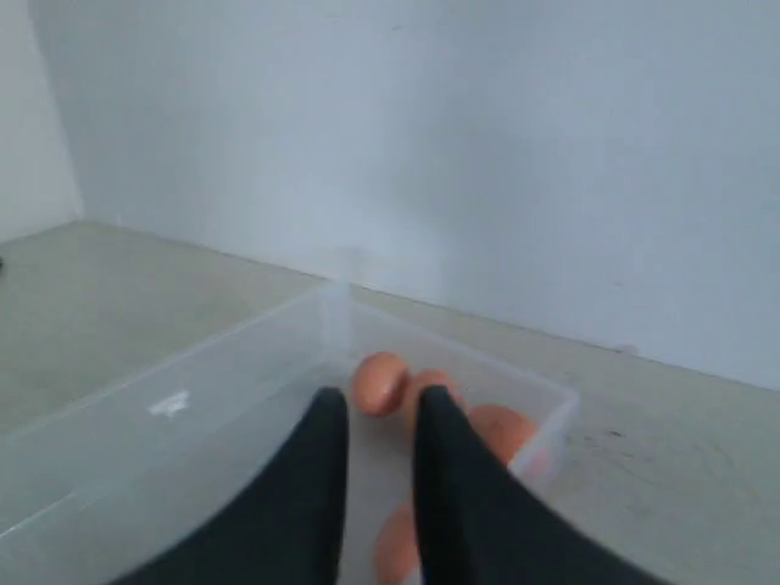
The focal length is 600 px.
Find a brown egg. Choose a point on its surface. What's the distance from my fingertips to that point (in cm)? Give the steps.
Where the fingertips would meet: pixel (386, 444), depth ≈ 12.0 cm
Brown egg: pixel (380, 378), depth ≈ 44.2 cm
Ahead = object depth − fingertip depth = 44.2 − 12.0 = 32.2 cm
Right of the fingertips ≈ -0.6 cm
Down from the fingertips ≈ 3.7 cm
Distance = √(ahead² + right² + down²) = √(32.2² + (-0.6)² + 3.7²) = 32.4 cm
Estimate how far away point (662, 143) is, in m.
0.463
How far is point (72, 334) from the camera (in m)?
0.616
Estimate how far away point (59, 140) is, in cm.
90.5
